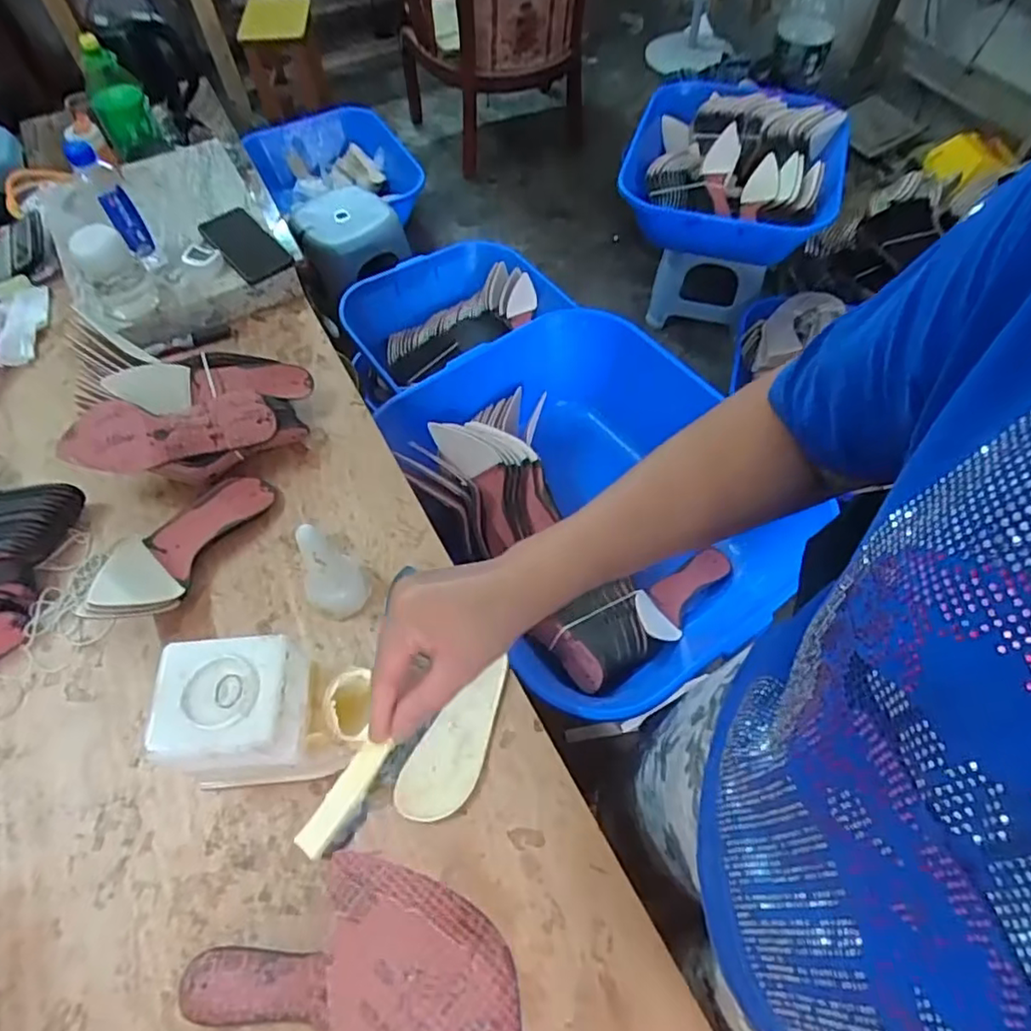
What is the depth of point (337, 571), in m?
0.64
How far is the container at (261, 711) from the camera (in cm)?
59.8
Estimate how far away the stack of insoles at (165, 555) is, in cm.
71.7
